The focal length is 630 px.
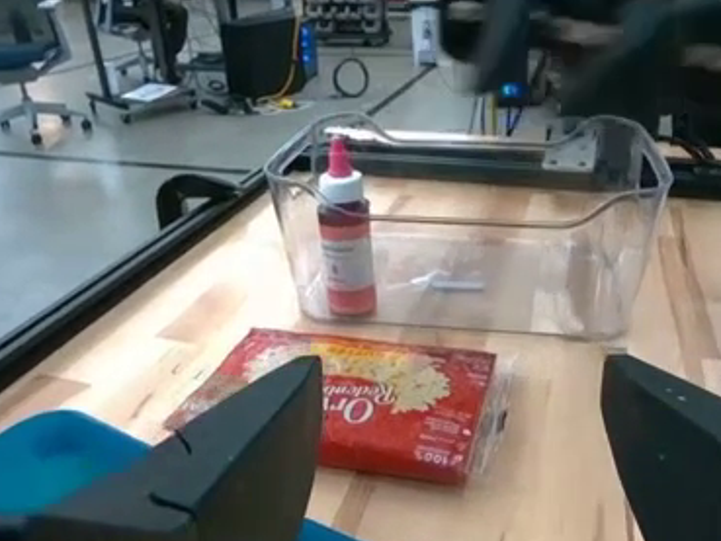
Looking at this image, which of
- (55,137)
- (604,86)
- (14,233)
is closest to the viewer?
(604,86)

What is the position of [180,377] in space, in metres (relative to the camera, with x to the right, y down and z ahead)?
(-0.108, 0.065, 0.394)

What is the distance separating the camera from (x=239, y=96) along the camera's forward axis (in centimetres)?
447.1

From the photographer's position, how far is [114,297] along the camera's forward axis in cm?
47.7

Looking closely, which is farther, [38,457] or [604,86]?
[604,86]

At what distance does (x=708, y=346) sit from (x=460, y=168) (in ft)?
1.128

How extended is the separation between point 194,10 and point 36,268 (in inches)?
129.08

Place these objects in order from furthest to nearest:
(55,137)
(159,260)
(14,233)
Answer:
(55,137)
(14,233)
(159,260)

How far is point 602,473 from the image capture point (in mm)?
300

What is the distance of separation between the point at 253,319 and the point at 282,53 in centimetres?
434.9

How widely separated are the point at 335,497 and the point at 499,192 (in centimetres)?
41.7

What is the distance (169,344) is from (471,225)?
0.213 m

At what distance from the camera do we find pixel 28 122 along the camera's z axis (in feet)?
14.473

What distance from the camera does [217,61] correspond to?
4.787 metres

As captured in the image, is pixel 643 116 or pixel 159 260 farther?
pixel 159 260

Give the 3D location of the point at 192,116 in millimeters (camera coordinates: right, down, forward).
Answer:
(-1135, -1053, 4409)

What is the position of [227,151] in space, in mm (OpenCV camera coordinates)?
(-755, -687, 3712)

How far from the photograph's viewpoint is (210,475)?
66mm

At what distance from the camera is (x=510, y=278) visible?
38.7 cm

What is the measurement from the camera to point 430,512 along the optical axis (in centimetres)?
28.8

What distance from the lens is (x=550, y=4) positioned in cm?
34.4

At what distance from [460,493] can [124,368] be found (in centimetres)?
22.8
